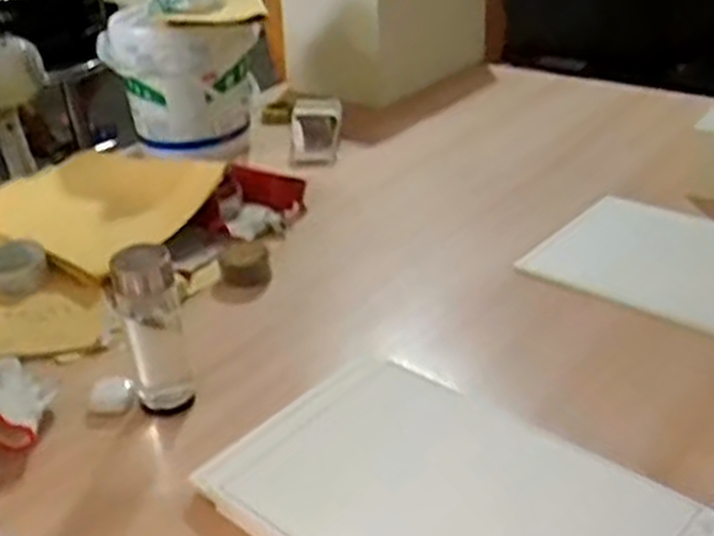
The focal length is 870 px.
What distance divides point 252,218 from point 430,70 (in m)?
0.640

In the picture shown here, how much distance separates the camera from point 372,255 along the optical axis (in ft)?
3.805

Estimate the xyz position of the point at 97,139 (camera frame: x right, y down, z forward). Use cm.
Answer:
(-86.6, -42.9, 282.4)

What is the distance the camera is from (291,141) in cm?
153.3

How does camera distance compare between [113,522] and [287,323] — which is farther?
[287,323]

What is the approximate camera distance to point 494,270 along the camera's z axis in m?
1.123

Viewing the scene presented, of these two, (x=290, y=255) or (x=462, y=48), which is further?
(x=462, y=48)

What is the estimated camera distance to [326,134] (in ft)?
4.956

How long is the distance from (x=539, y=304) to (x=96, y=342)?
1.803 ft

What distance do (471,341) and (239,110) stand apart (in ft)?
2.126

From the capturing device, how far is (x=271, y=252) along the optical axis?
118.7 centimetres

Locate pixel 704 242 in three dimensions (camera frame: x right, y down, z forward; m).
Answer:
(0.446, -0.033, 1.176)

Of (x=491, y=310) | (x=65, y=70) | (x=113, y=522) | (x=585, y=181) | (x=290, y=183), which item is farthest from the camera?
(x=65, y=70)

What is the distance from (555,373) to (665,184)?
52.7 centimetres

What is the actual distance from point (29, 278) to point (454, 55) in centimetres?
98.8

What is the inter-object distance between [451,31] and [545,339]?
84.2cm

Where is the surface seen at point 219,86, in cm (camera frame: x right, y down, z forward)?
(-23.4, -30.8, 145.2)

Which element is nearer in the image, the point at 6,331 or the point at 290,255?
the point at 6,331

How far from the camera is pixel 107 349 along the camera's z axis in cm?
103.7

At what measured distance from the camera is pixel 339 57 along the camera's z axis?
171.4cm

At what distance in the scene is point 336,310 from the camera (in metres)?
1.165

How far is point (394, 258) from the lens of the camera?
1.150 meters

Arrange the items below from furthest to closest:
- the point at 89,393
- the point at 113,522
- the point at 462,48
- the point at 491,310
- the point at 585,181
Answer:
the point at 462,48, the point at 585,181, the point at 491,310, the point at 89,393, the point at 113,522
